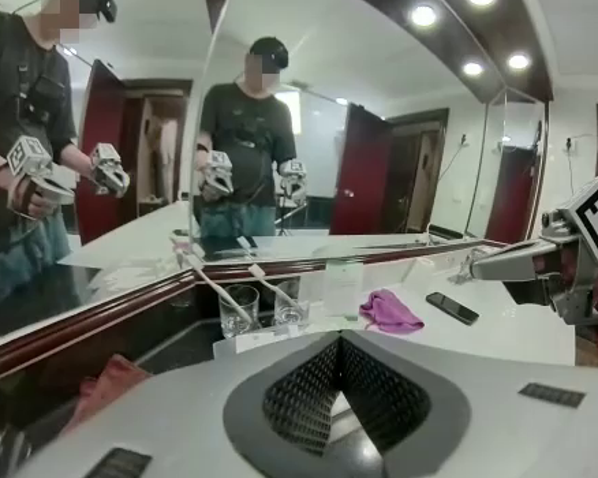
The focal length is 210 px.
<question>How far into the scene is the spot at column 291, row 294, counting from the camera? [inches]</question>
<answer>about 19.2 in</answer>
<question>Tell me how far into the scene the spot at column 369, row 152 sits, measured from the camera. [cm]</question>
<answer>about 190.0 cm</answer>
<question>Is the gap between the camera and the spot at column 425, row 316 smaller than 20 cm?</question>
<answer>no</answer>
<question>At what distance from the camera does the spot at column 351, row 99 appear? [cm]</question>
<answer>about 198.7 cm</answer>
